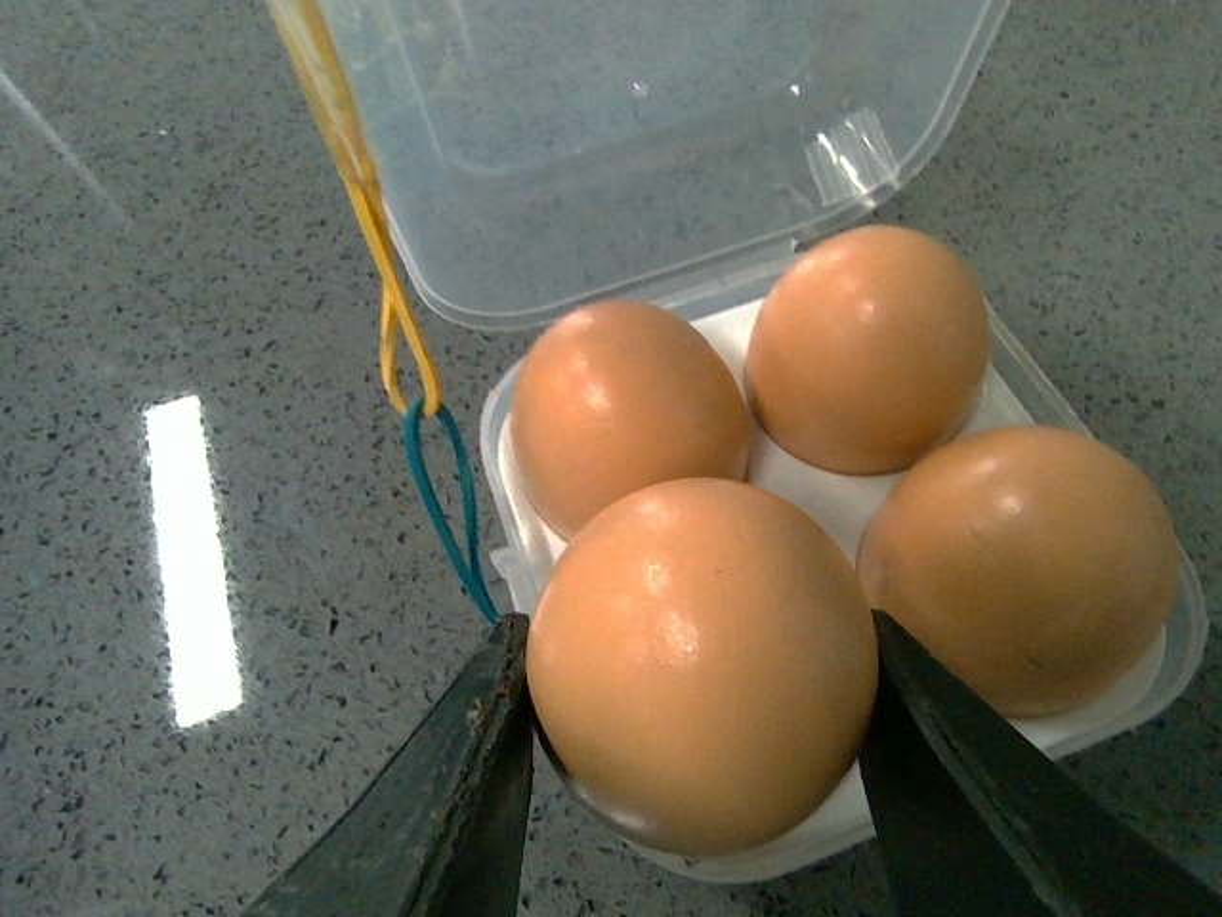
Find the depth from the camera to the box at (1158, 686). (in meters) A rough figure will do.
It's 0.11 m away.
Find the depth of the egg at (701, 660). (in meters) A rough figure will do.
It's 0.08 m away.
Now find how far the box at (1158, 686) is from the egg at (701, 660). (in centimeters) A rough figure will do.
Approximately 8 cm.
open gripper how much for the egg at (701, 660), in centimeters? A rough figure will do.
I'd say 4 cm.
